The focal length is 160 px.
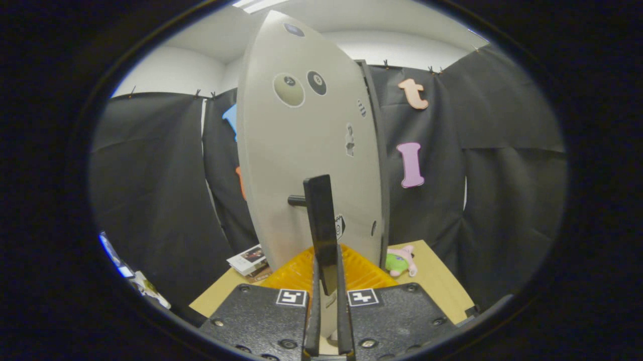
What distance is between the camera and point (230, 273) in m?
0.269

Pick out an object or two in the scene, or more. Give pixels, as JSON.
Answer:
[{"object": "orange ribbed tray", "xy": [361, 273]}, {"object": "shoe cabinet door", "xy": [301, 160]}, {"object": "wooden table", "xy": [437, 286]}]

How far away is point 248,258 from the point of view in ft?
0.866

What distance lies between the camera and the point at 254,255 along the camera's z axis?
0.911 feet

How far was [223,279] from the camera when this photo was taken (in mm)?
243

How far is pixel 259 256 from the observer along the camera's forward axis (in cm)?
27.7
